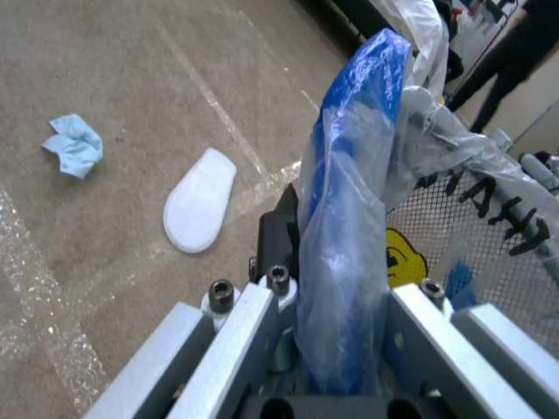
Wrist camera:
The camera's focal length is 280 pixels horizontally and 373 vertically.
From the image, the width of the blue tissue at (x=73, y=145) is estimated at 10.9 cm.
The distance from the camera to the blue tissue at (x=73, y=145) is 48.3 cm.
